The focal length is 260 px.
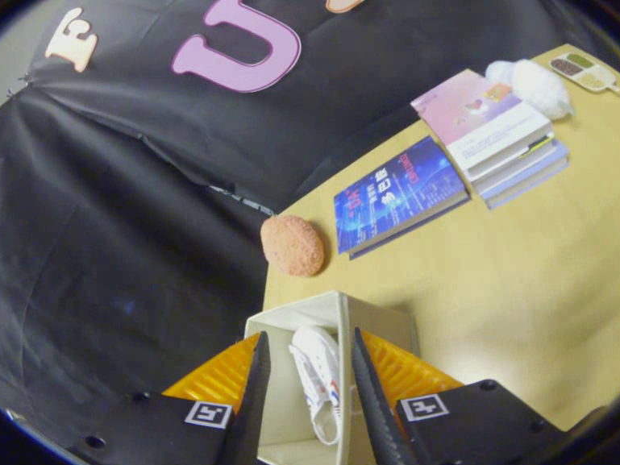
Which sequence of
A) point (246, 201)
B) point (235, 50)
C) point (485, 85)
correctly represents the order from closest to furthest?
point (485, 85) < point (235, 50) < point (246, 201)

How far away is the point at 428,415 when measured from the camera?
5.7 cm

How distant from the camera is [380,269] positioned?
0.453 m

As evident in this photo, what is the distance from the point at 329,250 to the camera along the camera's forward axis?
0.590 m

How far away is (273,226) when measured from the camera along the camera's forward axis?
1.954 feet

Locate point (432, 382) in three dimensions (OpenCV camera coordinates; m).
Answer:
(0.050, 0.070, 0.083)

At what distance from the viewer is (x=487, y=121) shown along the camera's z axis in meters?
0.287

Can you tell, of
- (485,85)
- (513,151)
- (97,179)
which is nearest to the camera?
(513,151)

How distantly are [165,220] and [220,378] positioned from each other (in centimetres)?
78.6

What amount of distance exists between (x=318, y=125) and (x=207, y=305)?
692mm

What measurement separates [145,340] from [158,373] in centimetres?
11.0

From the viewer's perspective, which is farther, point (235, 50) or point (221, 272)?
point (221, 272)

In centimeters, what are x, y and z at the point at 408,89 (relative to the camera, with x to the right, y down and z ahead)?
(25.1, -42.0, 55.0)

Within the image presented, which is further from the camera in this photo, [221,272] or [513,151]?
[221,272]

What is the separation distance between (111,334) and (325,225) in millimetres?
659

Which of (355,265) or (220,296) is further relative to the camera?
(220,296)

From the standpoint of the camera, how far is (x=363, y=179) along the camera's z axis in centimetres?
55.4

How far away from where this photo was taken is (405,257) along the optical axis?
42.1cm

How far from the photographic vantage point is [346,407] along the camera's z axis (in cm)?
18.1

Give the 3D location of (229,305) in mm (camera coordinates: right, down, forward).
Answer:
(-253, 260, 773)

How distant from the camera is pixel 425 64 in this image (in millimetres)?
469

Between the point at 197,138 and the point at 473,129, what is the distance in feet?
2.494

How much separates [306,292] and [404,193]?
32.4 cm
